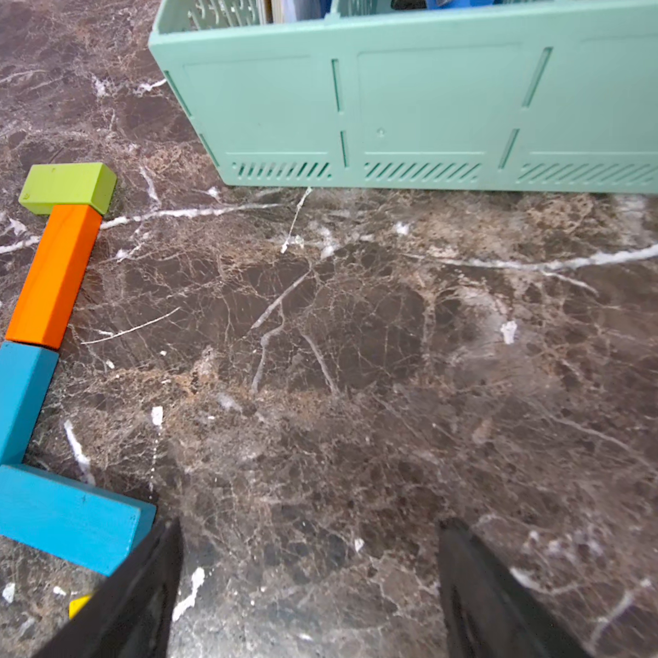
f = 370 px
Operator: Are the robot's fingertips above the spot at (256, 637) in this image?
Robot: Yes.
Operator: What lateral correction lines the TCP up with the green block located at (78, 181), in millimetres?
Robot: Estimate: 157 mm to the left.
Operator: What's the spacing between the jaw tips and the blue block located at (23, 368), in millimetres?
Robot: 204 mm away.
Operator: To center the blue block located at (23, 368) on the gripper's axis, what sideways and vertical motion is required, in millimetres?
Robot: Aligning the claw with the blue block located at (23, 368) in the end effector's frame takes 165 mm to the left and 26 mm down.
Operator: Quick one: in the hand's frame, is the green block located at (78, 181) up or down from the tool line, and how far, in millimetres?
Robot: The TCP, moving up or down in the gripper frame to center on the green block located at (78, 181), needs to go 60 mm up.
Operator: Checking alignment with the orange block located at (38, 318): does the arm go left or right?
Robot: left
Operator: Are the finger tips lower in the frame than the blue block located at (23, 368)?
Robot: Yes.
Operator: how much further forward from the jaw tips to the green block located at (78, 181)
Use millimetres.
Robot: Approximately 201 mm.
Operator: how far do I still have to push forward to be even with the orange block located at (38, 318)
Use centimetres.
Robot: The orange block located at (38, 318) is 13.8 cm ahead.
